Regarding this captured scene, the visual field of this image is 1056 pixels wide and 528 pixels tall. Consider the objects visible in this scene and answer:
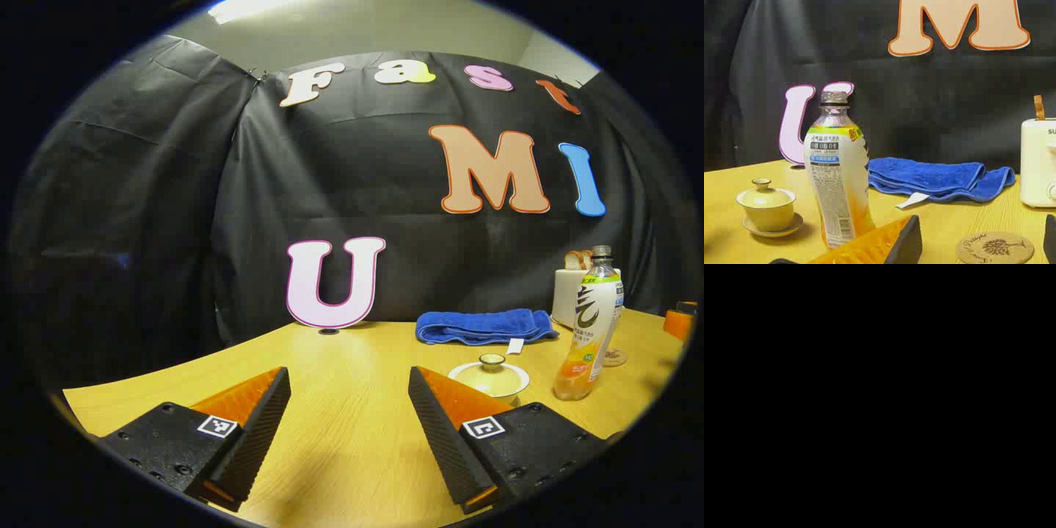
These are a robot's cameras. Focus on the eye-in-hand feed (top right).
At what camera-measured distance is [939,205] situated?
1.684 ft

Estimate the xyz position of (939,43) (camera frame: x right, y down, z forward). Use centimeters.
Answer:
(16.5, -30.2, 72.7)

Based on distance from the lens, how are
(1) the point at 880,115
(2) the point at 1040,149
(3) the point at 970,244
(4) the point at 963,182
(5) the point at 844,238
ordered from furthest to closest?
(1) the point at 880,115 > (4) the point at 963,182 > (2) the point at 1040,149 > (3) the point at 970,244 > (5) the point at 844,238

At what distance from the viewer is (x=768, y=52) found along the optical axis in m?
1.109

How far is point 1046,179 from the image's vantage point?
15.31 inches

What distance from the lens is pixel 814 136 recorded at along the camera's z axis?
261 mm

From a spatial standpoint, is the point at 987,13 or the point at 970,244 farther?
the point at 987,13

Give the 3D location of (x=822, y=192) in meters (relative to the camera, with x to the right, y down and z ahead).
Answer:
(-0.065, 0.070, 0.265)

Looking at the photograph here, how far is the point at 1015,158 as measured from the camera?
70.1cm

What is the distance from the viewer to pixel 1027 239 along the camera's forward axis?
0.300 metres

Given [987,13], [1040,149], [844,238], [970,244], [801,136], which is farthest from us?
[801,136]

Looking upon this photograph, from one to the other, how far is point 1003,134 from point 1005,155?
0.248ft

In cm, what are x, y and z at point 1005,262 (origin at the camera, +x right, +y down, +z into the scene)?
(13.4, 19.2, 26.2)

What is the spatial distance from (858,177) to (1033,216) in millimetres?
328

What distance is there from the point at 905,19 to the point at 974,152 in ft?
1.705

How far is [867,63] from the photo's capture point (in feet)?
2.938

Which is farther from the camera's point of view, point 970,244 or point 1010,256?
point 970,244

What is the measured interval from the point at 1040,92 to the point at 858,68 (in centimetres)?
62.6

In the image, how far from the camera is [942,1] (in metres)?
0.685

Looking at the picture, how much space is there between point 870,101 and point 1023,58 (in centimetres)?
53.7

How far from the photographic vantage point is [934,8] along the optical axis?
0.699 metres

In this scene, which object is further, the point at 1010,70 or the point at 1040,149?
the point at 1010,70

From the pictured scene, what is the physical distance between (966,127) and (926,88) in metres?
0.189
